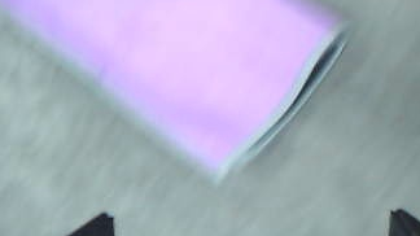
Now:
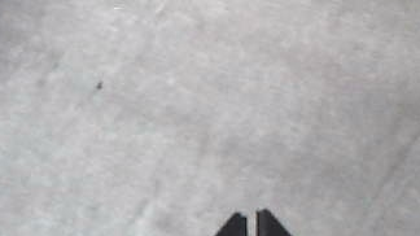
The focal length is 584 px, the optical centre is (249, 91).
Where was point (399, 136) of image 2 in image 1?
out of view
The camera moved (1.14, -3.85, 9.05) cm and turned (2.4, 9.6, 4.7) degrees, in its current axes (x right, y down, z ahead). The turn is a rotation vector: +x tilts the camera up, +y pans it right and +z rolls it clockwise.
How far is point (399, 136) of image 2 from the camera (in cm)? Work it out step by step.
Match in image 1: out of view, so can't triangulate
Depth: about 23.6 cm
